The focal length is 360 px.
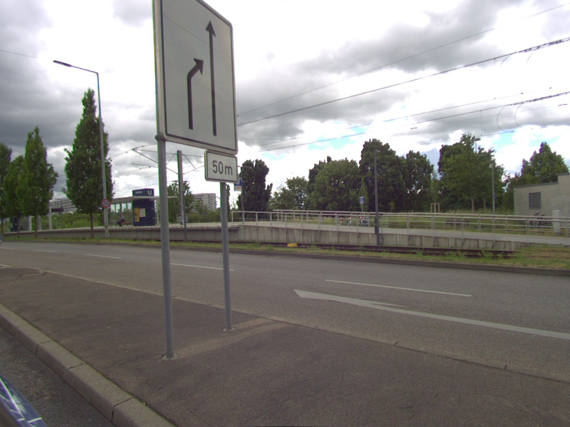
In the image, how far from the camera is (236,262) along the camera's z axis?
1202 cm

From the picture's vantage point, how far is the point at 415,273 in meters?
8.80

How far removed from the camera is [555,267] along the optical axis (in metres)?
8.21

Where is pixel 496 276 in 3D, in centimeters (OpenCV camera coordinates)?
(484, 140, 808)

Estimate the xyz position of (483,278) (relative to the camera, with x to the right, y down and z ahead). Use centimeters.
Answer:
(442, 141, 787)

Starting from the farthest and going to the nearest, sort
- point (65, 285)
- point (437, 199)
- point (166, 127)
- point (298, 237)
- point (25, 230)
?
point (25, 230) > point (437, 199) > point (298, 237) > point (65, 285) > point (166, 127)

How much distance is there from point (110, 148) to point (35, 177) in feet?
36.0

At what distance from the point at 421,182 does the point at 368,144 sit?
27.0 feet

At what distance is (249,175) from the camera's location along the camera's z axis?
2276 inches

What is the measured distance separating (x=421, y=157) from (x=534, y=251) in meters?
36.8

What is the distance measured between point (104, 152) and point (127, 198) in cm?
659

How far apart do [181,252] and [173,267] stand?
16.3ft

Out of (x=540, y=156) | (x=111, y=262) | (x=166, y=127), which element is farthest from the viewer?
(x=540, y=156)

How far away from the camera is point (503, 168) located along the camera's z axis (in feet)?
110

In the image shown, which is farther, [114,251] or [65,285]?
[114,251]

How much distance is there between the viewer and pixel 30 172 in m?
32.0

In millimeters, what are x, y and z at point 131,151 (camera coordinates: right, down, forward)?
(-12207, -4811, 28410)

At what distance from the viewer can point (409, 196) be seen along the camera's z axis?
4532cm

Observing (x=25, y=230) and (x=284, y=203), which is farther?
(x=25, y=230)

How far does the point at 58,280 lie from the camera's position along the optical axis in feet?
27.1

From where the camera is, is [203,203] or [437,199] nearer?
[437,199]

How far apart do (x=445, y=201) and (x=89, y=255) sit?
116 feet

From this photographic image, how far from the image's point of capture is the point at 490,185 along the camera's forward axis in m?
28.5
